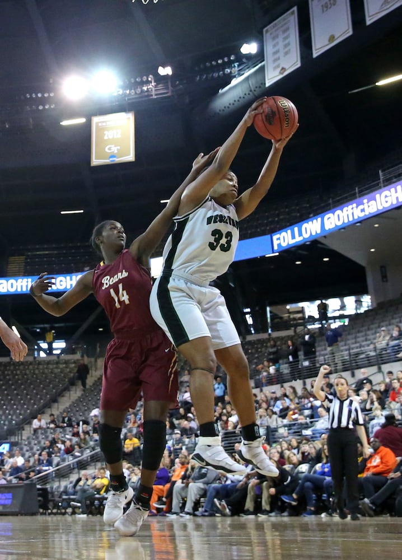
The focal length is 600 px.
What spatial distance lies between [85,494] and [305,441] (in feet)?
18.9

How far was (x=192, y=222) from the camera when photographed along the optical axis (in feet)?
12.1

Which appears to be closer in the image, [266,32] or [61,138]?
[266,32]

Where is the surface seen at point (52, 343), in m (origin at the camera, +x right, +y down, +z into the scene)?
(-7.42, 3.19, 29.94)

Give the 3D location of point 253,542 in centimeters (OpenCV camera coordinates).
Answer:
(25, 125, 285)

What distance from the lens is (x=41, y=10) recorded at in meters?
21.5

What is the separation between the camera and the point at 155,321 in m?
3.72

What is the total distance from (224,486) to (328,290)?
749 inches

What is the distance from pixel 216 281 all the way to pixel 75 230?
8.95 meters

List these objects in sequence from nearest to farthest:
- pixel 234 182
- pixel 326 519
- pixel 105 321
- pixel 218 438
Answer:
pixel 218 438 → pixel 234 182 → pixel 326 519 → pixel 105 321

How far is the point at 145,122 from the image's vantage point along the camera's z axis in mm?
23484

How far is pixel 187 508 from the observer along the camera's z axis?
10.0m

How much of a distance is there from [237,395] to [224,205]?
3.98ft

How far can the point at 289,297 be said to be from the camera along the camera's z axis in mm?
28328

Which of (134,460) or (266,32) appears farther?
(266,32)

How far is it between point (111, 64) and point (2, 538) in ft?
72.3

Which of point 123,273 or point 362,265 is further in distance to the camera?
point 362,265

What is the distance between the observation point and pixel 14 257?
91.2 ft

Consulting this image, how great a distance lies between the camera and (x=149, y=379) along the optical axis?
385 cm

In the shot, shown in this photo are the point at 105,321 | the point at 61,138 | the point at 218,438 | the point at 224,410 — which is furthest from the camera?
the point at 105,321

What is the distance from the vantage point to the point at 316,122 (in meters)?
22.1

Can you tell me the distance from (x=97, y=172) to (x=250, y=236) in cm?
704

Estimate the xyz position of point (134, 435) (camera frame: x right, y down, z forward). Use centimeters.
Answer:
(-168, 392, 1500)
